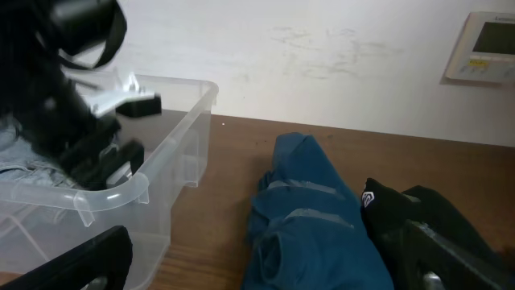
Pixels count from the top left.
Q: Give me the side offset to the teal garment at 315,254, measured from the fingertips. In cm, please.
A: right by 4.6
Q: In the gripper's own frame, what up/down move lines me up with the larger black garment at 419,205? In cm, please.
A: down by 12.1
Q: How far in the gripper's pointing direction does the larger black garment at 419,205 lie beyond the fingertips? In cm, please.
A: 17.6
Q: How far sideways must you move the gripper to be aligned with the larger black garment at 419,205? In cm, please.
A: right by 19.2
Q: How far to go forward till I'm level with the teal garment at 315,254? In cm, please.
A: 7.5
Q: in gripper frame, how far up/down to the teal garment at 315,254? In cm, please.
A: down by 8.8
